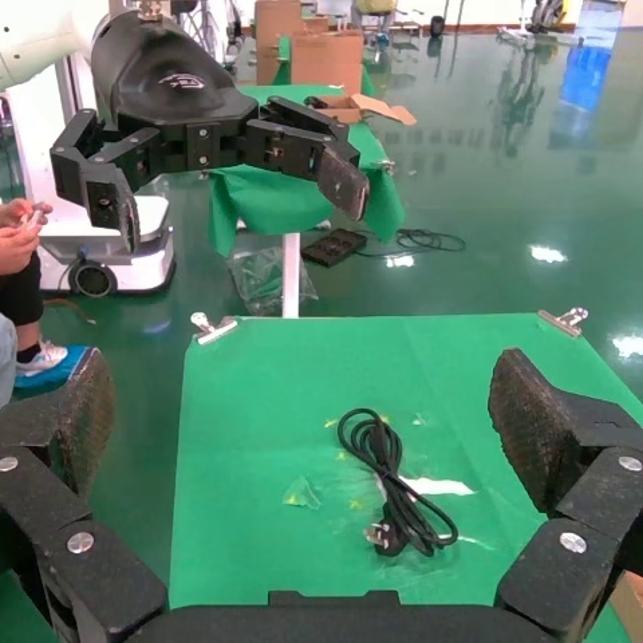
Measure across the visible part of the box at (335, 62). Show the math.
Physical span ≈ 43.3 cm
Edges: (292, 62), (362, 62)
Span in the image = 362 - 292 = 70 px
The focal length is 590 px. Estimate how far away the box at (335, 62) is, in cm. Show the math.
Depth = focal length * physical span / span in the image = 590 * 43.3 / 70 = 365.0 cm
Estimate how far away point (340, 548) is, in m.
0.584
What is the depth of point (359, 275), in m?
2.644
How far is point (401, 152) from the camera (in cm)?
393.7
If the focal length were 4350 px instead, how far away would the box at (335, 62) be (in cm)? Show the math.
Depth = focal length * physical span / span in the image = 4350 * 43.3 / 70 = 2690.8 cm
